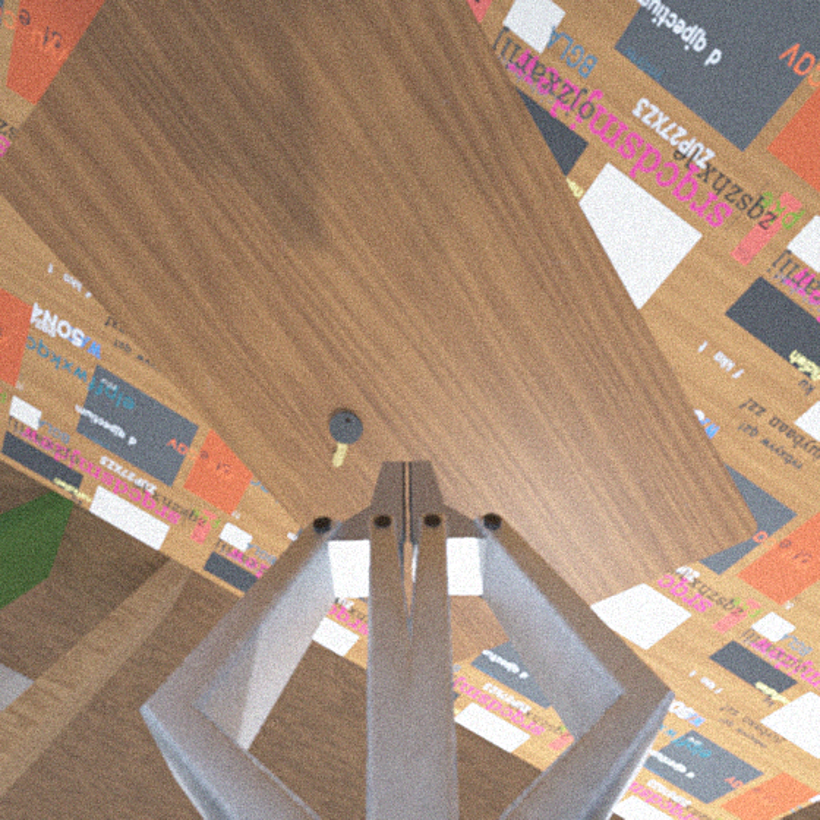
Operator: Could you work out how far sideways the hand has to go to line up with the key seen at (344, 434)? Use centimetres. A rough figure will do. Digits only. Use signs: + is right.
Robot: -4
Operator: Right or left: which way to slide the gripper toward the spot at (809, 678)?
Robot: right
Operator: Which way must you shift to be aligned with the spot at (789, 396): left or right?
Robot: right
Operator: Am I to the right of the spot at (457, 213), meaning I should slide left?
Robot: no
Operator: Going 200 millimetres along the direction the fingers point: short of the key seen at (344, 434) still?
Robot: no
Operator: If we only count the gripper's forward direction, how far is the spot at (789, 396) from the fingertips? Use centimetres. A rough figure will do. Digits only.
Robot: 8
